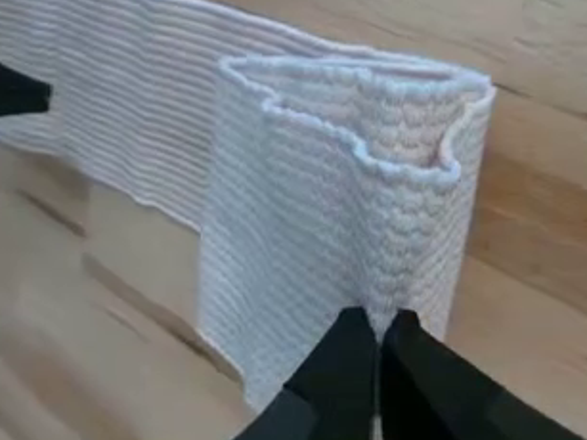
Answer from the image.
Prompt: Find the distance between the spot at (134, 349) and the camera. Answer in cm.
Response: ~25.5 cm

Prompt: So how far away from us is the spot at (60, 52) in this picture, in cm?
Response: ~22.9 cm

Prompt: What's the distance to the spot at (20, 154) from the camera position, in cm?
Response: ~26.8 cm

Prompt: quick q: the spot at (568, 184) under 30 cm from the cam? Return a boolean.
Response: true

Prompt: is the spot at (180, 157) behind the spot at (490, 171) depth-wise
Return a boolean.
Response: true

Prompt: Distance between the spot at (60, 52) and the spot at (341, 351) please
Answer in cm.
Response: ~18.7 cm

